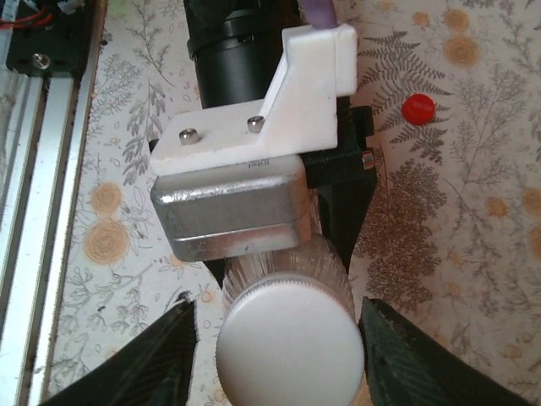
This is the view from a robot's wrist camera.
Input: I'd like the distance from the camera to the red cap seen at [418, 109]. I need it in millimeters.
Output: The red cap seen at [418, 109] sits 321 mm from the camera.
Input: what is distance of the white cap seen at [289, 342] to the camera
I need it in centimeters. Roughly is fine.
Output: Relative to the camera, the white cap seen at [289, 342] sits at a depth of 8 cm.
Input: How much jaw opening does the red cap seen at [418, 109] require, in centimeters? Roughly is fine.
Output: The width across the red cap seen at [418, 109] works out to 3 cm.
